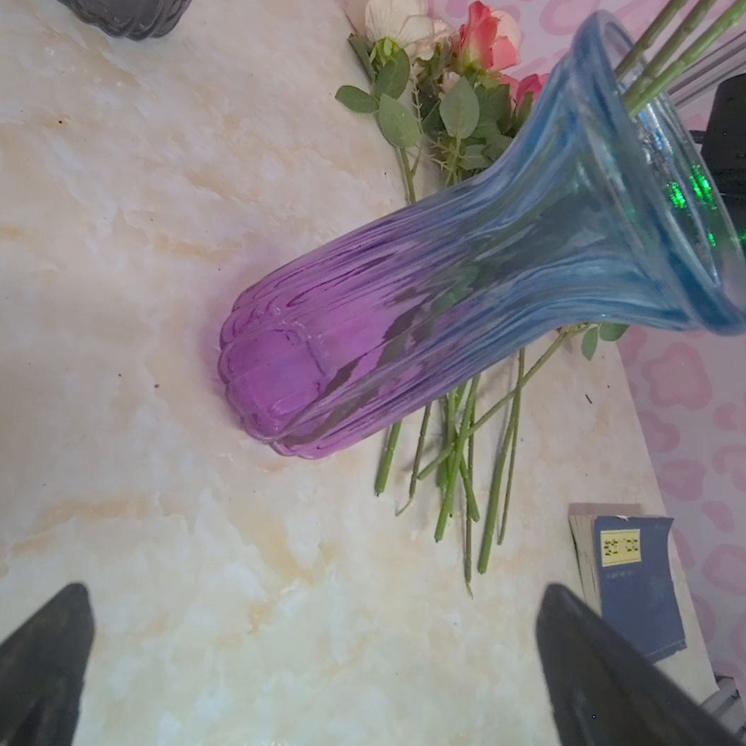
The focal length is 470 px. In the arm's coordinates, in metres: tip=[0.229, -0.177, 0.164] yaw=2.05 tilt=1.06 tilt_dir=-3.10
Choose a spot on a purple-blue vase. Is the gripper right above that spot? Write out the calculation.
Purple-blue vase: at (589, 230)
Where the gripper would land: (84, 600)
Error right in the image ≈ 0.062 m
Error up in the image ≈ 0.087 m
Image right, in the arm's axes = (cos(yaw), sin(yaw)) = (cos(2.05), sin(2.05)) = (-0.461, 0.887)
Image up, in the arm's axes = (-sin(yaw), cos(yaw)) = (-0.887, -0.461)
Move = error right × image right + error up × image up = 0.062 × (-0.461, 0.887) + 0.087 × (-0.887, -0.461) = (-0.106, 0.015) m
Goal = tip + move = (0.229, -0.177) + (-0.106, 0.015) = (0.123, -0.162) m
Length of the move = √((-0.106)² + 0.015²) = 0.107 m
Lined up (within 0.02 m)? 0.107 ≥ 0.02, so no
